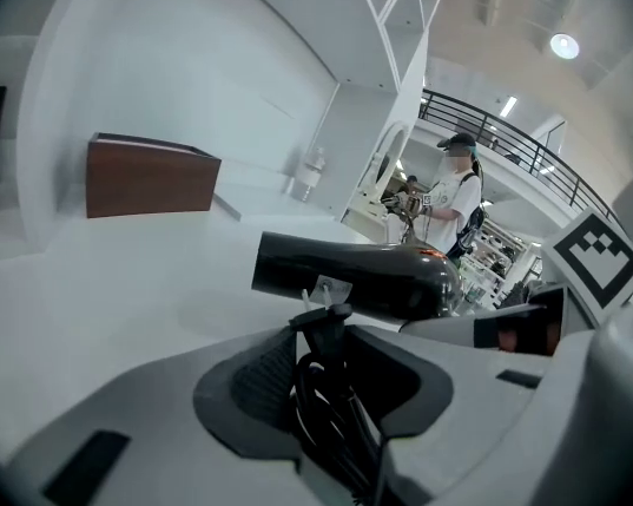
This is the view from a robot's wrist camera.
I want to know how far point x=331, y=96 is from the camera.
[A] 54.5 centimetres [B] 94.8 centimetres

[A]

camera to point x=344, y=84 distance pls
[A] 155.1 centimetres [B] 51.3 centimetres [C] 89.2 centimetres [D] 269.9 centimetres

[B]

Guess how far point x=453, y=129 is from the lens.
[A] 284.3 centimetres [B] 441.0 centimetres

[A]

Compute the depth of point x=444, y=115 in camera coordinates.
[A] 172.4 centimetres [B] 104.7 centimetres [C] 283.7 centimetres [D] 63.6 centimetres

[C]

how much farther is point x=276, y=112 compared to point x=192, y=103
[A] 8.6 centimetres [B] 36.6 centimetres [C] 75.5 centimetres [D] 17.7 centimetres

[D]

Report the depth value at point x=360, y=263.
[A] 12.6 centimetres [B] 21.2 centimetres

[A]

